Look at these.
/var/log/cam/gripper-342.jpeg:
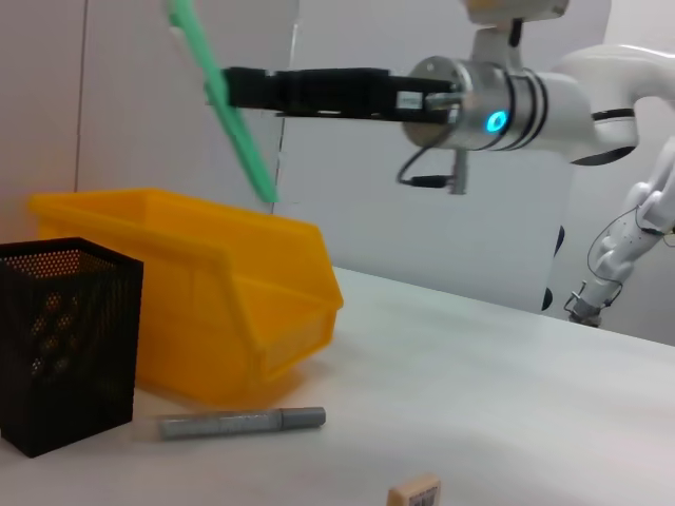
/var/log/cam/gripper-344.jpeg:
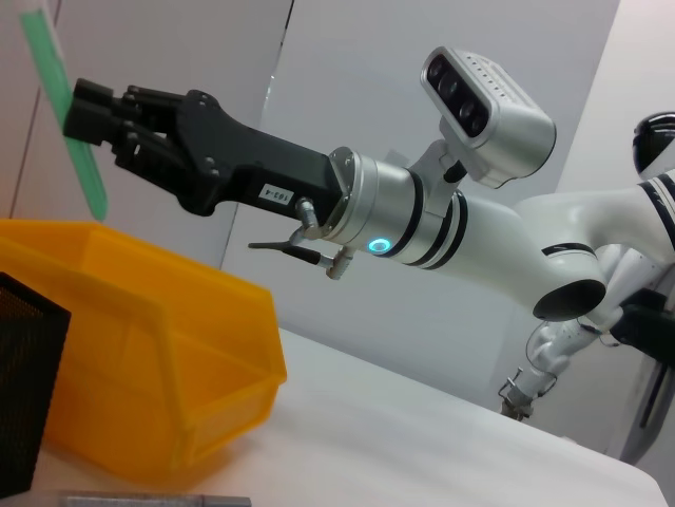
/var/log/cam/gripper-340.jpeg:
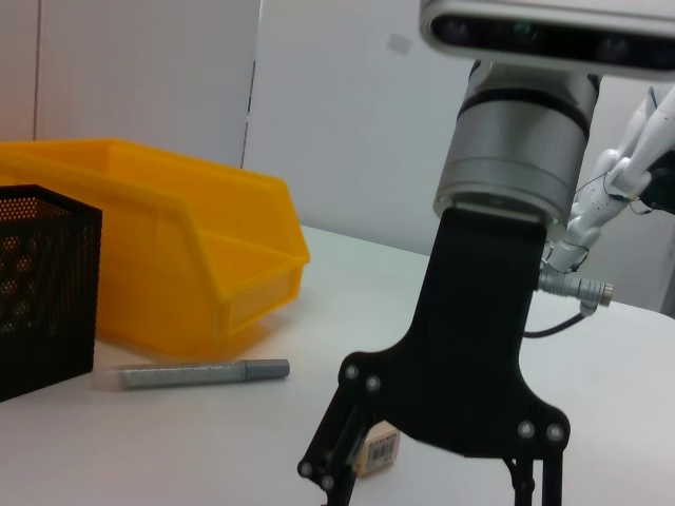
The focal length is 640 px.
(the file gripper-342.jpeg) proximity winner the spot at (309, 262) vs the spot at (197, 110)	The spot at (309, 262).
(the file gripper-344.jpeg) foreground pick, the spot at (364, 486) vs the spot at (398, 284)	The spot at (364, 486).
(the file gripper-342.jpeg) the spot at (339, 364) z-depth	57.1 centimetres.
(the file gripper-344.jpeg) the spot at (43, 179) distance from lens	54.3 centimetres.
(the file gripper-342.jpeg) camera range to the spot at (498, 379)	58.8 centimetres.
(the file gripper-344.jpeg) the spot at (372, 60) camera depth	85.1 centimetres.
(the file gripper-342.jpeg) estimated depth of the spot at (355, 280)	85.5 centimetres.
